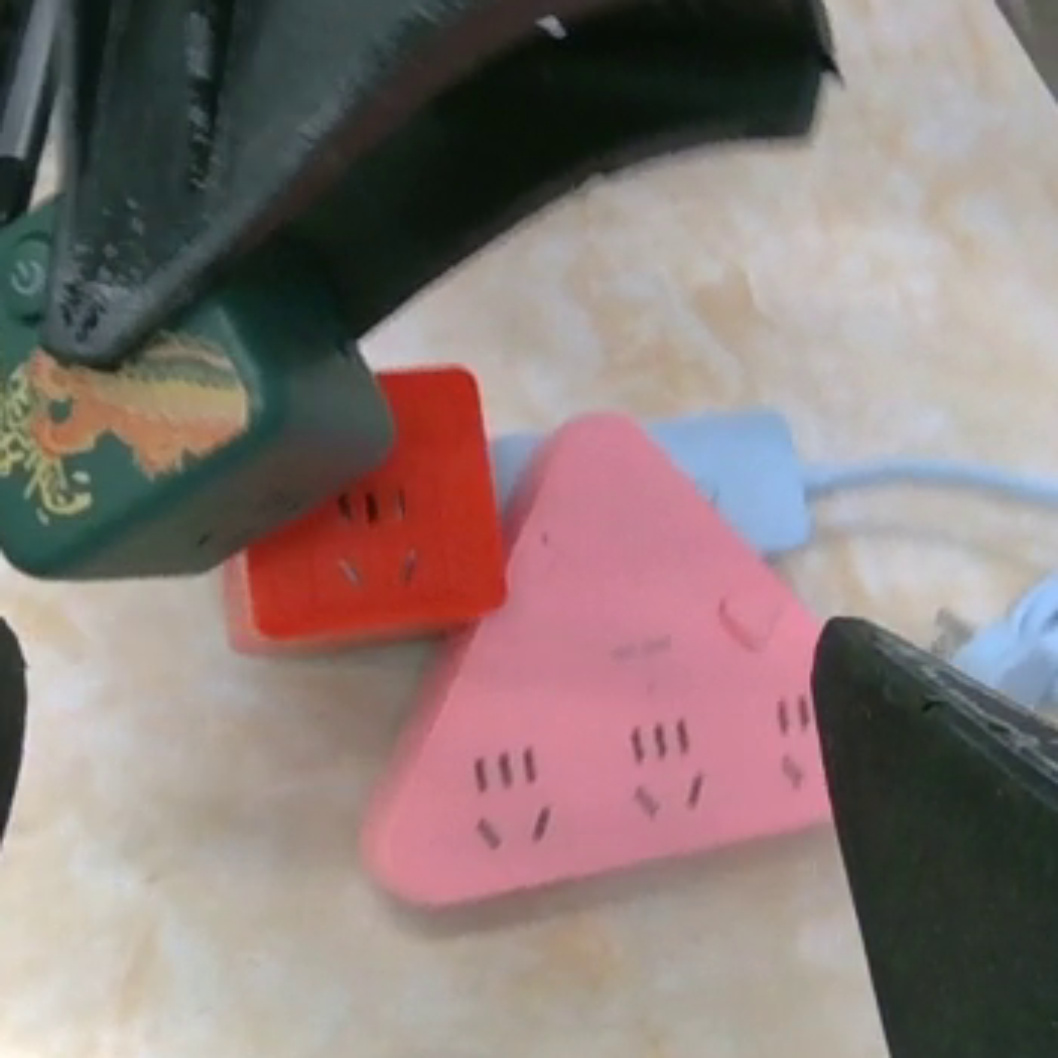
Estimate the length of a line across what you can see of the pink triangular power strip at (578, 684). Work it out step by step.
Actual size ~ 10.5 cm
Opposite edges: (530, 465), (620, 869)
Size in pixels = sqrt((620 - 530)**2 + (869 - 465)**2) = 414 px
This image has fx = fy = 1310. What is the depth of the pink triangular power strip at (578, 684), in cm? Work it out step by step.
Depth = focal length * actual size / size in pixels = 1310 * 10.5 / 414 = 33.2 cm
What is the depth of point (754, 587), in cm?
34.6
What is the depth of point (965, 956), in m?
0.106
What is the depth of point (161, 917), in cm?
32.5
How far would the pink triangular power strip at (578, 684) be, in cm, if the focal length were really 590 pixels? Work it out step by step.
Depth = focal length * actual size / size in pixels = 590 * 10.5 / 414 = 15.0 cm
